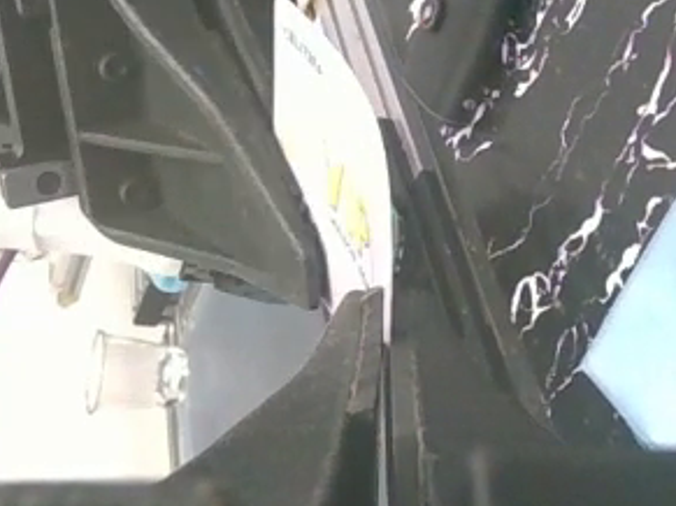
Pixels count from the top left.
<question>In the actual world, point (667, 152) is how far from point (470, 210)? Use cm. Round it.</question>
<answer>Around 17 cm.</answer>
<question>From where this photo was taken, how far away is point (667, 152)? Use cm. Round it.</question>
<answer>Around 42 cm.</answer>
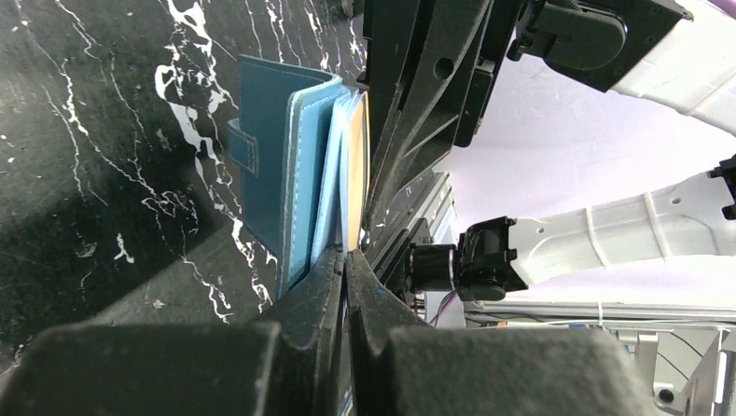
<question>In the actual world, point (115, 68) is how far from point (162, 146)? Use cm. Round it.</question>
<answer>Around 4 cm.</answer>
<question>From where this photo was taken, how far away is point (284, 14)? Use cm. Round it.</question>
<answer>Around 34 cm.</answer>
